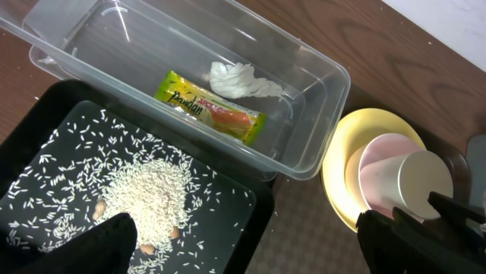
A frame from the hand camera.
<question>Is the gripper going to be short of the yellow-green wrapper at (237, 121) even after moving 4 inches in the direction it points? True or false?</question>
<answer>True</answer>
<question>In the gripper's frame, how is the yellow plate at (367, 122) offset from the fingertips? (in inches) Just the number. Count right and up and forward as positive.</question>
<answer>[7.2, -2.7, 10.6]</answer>
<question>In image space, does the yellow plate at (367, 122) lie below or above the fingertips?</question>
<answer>Above</answer>
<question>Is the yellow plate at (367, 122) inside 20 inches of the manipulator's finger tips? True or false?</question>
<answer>True</answer>
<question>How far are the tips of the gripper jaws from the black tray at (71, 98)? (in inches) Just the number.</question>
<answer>11.1</answer>
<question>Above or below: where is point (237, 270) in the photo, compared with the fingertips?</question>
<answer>Below</answer>
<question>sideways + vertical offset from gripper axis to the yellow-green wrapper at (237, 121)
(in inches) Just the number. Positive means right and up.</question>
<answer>[-0.4, -1.8]</answer>
